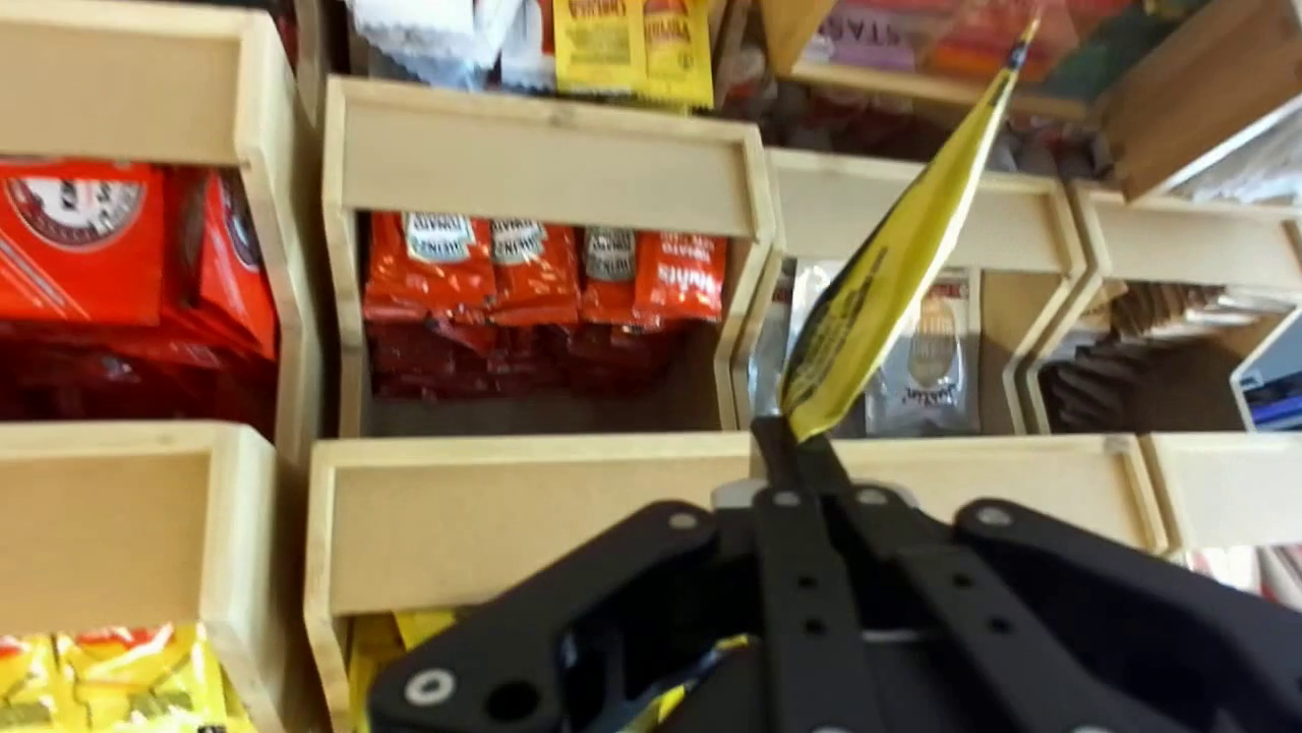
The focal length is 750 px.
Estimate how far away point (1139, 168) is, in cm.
34.0
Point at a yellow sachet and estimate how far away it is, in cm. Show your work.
Position in the image: (607, 74)
Endpoints: (555, 47), (644, 47)
Apparent span = 644 − 555 = 89 px
Physical span ≈ 3.9 cm
Distance from the camera = focal length × physical span / apparent span = 750 × 3.9 / 89 = 32.9 cm
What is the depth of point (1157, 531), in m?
0.316
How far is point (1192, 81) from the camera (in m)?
0.318
